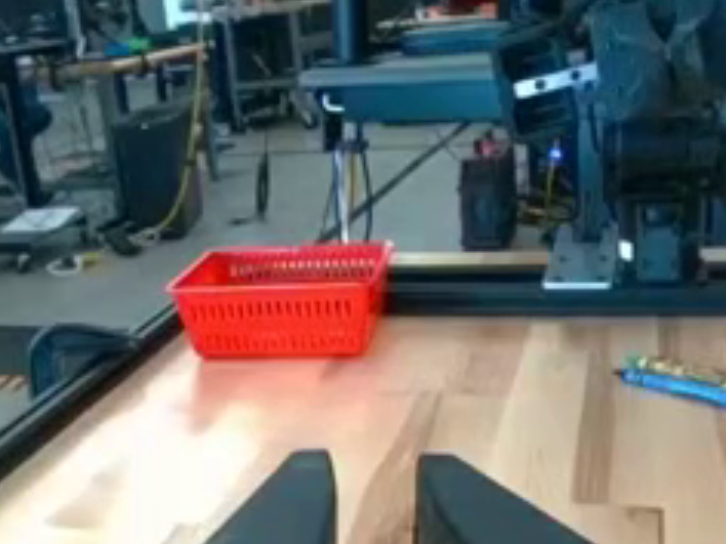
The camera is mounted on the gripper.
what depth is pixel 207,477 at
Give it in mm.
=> 545
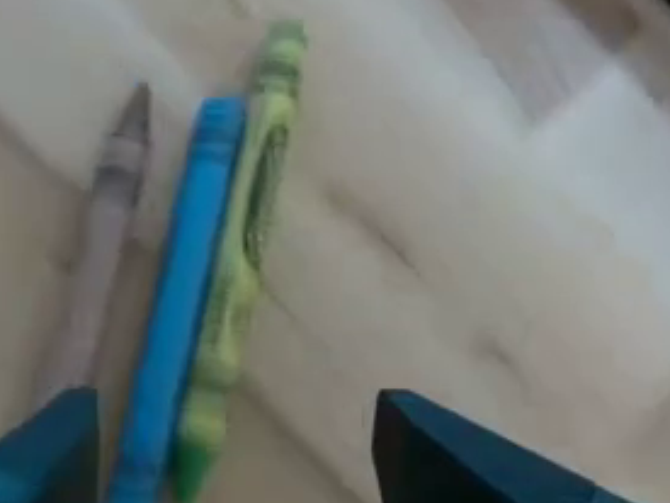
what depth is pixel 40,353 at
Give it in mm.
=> 130
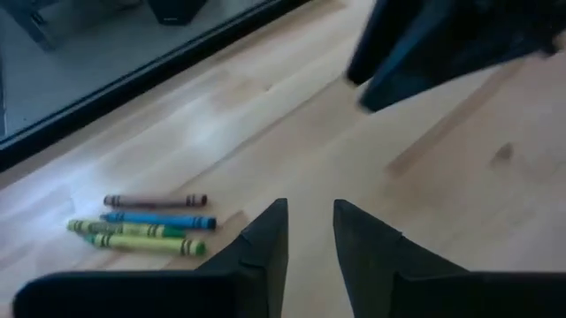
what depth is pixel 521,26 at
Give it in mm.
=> 105
